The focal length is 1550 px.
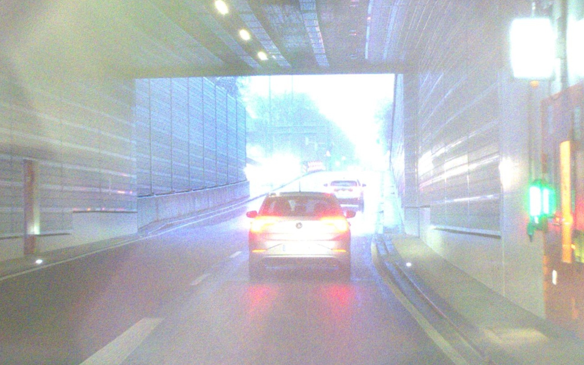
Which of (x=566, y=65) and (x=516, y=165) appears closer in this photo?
(x=566, y=65)

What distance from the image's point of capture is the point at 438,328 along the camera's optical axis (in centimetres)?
1621

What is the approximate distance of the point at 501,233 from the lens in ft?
74.5

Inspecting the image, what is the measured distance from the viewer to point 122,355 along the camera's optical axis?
44.7 feet

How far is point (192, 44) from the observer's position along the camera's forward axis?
39.1 metres

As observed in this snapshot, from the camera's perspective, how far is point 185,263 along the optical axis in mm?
28743

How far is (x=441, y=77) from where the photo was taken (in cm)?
3780

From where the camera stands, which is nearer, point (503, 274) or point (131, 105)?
point (503, 274)

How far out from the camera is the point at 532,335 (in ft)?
49.1

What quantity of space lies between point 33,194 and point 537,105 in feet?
51.6

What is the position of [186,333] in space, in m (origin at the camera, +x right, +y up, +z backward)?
(-1.08, -1.53, -15.84)

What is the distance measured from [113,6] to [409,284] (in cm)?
991

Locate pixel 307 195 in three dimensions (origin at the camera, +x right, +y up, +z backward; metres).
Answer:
(0.25, -0.20, -25.22)

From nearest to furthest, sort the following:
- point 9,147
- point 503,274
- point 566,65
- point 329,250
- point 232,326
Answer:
point 566,65, point 232,326, point 503,274, point 329,250, point 9,147

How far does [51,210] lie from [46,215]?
0.16 m

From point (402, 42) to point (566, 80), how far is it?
78.8 ft

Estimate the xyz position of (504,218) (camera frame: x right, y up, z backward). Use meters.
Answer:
(3.03, -0.51, -22.11)

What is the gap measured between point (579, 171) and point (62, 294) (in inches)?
328

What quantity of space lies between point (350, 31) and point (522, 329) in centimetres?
2212

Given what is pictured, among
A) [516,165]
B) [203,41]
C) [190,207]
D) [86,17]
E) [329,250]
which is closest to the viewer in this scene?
[516,165]

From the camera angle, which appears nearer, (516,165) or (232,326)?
(232,326)

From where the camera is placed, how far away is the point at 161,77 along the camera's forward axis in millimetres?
51701

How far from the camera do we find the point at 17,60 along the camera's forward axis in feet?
99.5
